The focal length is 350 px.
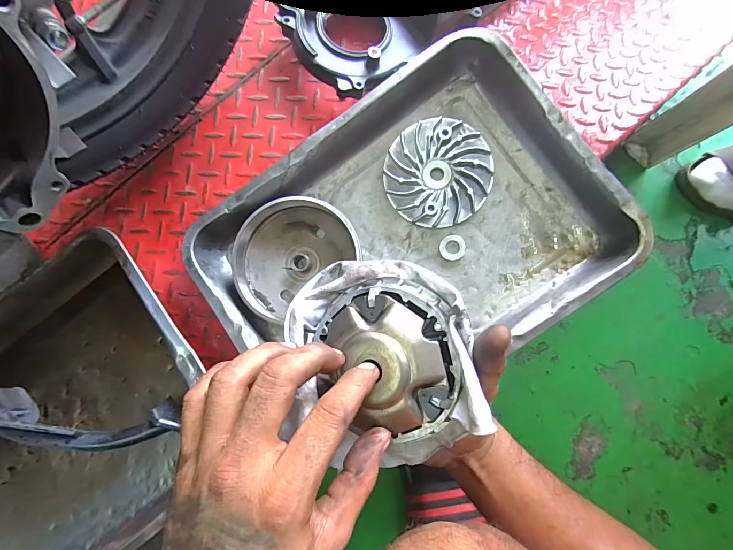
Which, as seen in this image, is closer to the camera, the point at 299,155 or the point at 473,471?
the point at 473,471

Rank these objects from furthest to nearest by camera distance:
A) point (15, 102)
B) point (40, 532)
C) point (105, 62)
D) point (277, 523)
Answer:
point (40, 532) → point (105, 62) → point (15, 102) → point (277, 523)

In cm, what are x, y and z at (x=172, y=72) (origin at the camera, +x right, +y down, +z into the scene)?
(-18.4, -19.2, 33.5)

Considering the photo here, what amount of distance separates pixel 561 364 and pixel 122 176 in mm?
630

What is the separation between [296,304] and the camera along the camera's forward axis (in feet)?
0.845

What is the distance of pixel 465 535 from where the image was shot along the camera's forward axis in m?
0.186

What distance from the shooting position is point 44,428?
312mm

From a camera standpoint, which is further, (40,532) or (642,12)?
(642,12)

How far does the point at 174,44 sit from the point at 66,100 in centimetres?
10.4

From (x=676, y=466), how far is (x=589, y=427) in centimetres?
12.4

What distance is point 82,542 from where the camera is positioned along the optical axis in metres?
0.357

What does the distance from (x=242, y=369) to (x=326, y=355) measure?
0.151 ft

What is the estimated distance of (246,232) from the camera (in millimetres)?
367

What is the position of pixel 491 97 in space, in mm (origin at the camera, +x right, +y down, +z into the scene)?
(136, -193, 384)

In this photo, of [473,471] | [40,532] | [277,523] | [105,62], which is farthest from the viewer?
[40,532]

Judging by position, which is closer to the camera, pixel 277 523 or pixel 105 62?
pixel 277 523

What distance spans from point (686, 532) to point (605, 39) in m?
0.675

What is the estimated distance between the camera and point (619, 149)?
0.539 m

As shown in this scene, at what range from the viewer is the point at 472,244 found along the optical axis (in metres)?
0.390

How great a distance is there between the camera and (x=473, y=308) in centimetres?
37.9

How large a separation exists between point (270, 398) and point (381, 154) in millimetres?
306

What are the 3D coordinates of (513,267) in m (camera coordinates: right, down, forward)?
(0.158, -0.008, 0.378)

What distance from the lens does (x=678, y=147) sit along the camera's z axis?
0.491 metres
